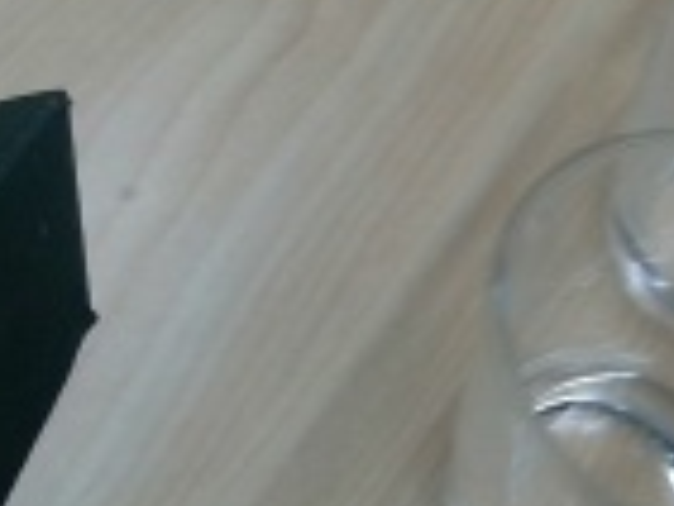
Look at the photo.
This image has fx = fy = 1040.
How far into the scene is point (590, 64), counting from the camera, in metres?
It's roughly 0.294 m from the lens.
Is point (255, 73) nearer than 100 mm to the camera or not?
No.
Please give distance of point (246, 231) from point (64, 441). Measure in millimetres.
approx 66 mm
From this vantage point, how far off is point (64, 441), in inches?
Maybe 8.9 in.
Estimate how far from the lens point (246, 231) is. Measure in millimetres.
I'd estimate 257 mm.
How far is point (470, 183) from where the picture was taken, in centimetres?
The depth is 26.8 cm.
